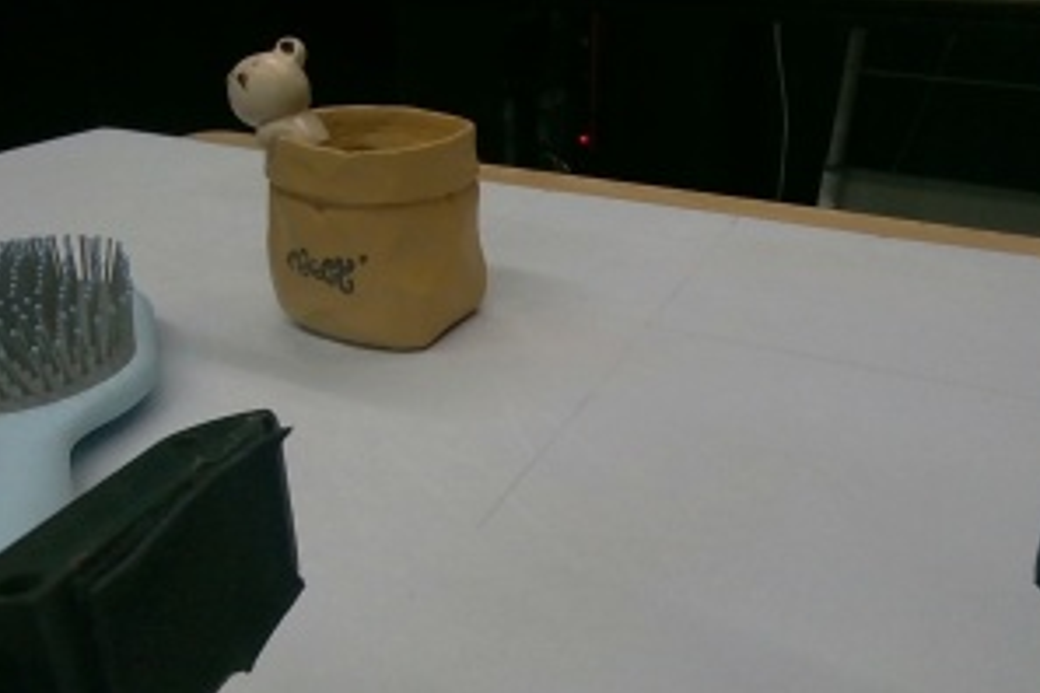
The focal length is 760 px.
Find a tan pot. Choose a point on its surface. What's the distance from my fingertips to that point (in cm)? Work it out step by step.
Where the fingertips would meet: at (661, 460), depth ≈ 11.2 cm
Tan pot: at (372, 194), depth ≈ 26.2 cm
Forward = object depth - fingertip depth = 26.2 - 11.2 = 15.0 cm
Right of the fingertips ≈ -8.8 cm
Down from the fingertips ≈ -8.3 cm
Straight-line distance = √(forward² + right² + down²) = √(15.0² + (-8.8)² + (-8.3)²) = 19.3 cm
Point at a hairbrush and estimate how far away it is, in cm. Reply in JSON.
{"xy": [15, 327], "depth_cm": 23.8}
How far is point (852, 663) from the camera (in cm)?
17.5
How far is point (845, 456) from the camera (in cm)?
24.1
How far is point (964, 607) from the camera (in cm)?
18.9
